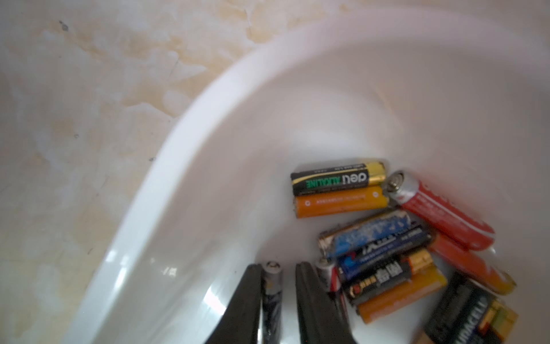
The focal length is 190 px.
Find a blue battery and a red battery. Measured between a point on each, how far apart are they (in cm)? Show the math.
Blue battery: at (342, 240), depth ≈ 8.9 cm
Red battery: at (470, 232), depth ≈ 8.6 cm
Offset in the image plane ≈ 5.6 cm
Depth offset = 8.9 − 8.6 = 0.3 cm
Straight-line distance = √(offset in the image plane² + depth offset²) = √(5.6² + 0.3²) = 5.6 cm
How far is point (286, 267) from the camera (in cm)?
10.0
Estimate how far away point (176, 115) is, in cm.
9.9
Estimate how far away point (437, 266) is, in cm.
9.4
